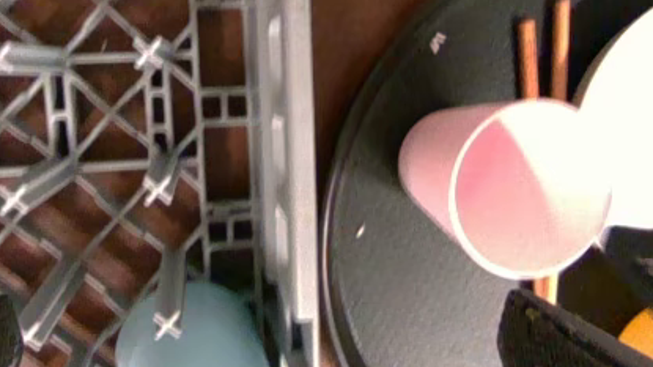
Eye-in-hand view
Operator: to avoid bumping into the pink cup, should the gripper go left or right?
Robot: left
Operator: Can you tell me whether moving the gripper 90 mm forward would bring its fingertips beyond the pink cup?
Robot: no
